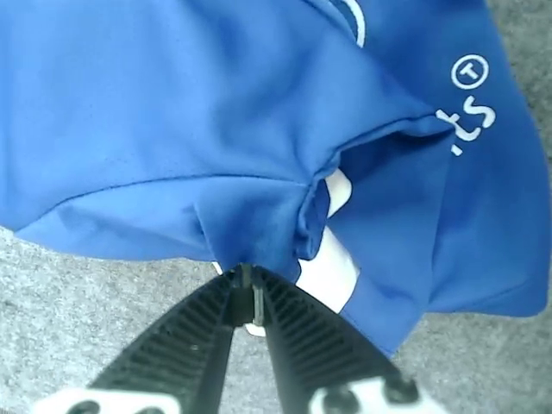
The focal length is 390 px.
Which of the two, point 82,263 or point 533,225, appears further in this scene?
point 82,263

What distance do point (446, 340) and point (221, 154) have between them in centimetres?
18.1

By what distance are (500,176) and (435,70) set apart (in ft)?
0.163

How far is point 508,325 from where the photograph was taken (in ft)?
0.699

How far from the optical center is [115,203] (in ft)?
0.382

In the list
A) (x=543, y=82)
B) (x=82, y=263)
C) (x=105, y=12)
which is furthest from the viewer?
(x=82, y=263)

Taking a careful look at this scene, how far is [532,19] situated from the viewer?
170 mm

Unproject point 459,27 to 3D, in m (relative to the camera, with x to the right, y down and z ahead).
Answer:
(0.068, -0.067, 0.144)

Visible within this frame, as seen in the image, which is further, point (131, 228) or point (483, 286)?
point (483, 286)

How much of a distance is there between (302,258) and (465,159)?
3.53 inches

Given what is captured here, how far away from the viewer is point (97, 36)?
3.94 inches

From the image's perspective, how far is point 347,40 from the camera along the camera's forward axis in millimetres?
121

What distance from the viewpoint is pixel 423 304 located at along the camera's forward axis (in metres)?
0.161

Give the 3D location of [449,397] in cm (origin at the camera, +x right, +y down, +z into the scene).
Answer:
(10.2, 11.0, 22.7)

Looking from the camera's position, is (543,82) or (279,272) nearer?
(279,272)

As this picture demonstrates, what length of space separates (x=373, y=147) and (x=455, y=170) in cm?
4.8

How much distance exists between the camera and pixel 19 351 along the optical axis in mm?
237

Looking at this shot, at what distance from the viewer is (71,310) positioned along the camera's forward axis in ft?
0.748

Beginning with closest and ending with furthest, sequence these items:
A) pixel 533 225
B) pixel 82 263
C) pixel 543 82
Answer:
pixel 533 225
pixel 543 82
pixel 82 263

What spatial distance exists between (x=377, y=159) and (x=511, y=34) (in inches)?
3.84

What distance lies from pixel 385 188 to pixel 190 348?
8.8 centimetres

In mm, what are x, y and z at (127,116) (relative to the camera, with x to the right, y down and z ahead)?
(-40, -25, 107)

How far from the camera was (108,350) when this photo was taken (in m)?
0.234
